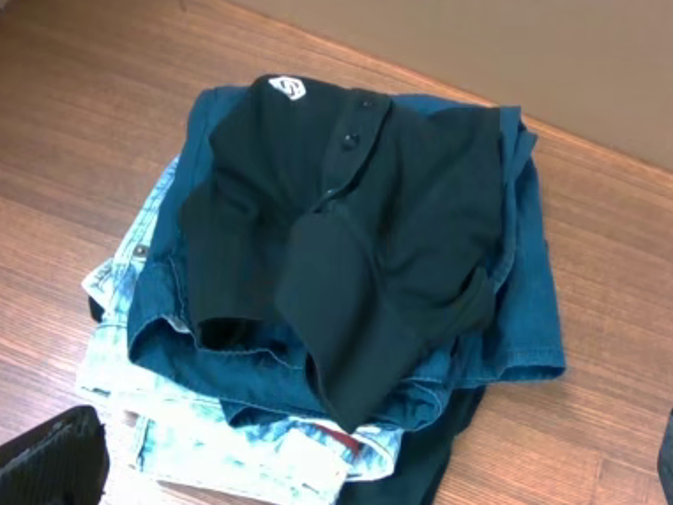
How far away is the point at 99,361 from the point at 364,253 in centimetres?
17.6

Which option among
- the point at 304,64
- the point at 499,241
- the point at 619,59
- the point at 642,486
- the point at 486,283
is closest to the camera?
the point at 486,283

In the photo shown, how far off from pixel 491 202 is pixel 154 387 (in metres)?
0.228

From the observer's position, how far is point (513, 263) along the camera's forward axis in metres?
0.393

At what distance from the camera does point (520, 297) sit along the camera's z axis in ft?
1.244

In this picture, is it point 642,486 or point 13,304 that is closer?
point 642,486

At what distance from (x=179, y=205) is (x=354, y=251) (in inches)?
4.97

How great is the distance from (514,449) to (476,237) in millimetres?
178

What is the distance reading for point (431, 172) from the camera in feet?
1.143

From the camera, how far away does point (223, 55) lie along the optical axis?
21.71 inches

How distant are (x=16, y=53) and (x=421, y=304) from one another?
455 mm

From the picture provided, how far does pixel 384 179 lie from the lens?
33.5cm

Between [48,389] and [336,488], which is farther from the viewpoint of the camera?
[48,389]

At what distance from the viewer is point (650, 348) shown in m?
0.446

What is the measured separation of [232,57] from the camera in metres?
0.552

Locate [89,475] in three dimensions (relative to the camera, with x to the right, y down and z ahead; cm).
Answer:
(-3.9, 3.5, 9.6)

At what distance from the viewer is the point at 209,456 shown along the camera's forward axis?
1.143 feet

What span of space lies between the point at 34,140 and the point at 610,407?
1.692 ft

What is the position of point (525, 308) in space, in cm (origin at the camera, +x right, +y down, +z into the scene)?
(12.7, 3.7, 37.5)

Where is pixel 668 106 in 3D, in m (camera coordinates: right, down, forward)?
(0.282, -0.123, 0.456)

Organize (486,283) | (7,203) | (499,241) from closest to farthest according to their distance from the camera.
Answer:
1. (486,283)
2. (499,241)
3. (7,203)

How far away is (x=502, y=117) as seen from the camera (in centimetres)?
41.2
